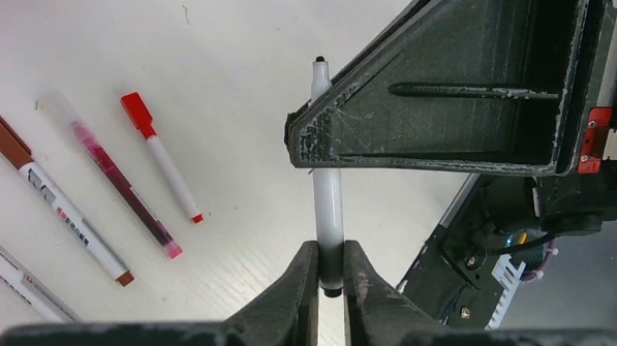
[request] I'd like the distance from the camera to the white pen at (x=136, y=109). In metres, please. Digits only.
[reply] 0.292
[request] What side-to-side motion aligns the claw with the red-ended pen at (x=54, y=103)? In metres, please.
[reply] left: 0.192
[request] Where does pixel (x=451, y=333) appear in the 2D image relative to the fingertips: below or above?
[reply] below
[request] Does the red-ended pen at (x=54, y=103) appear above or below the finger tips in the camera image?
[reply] above
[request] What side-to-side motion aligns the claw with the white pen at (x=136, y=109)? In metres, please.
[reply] left: 0.142
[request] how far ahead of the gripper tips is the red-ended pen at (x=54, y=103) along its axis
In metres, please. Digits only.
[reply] 0.146
